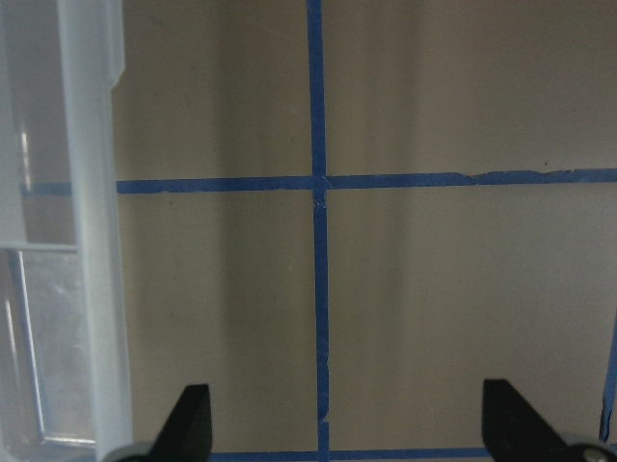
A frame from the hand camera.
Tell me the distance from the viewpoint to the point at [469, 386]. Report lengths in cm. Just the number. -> 35.7
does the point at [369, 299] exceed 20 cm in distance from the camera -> Yep
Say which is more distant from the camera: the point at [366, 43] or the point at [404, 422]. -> point at [404, 422]
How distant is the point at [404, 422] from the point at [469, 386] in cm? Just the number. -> 6.0
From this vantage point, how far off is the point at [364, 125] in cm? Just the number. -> 31.1
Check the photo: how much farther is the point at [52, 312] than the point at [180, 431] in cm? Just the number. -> 23.1
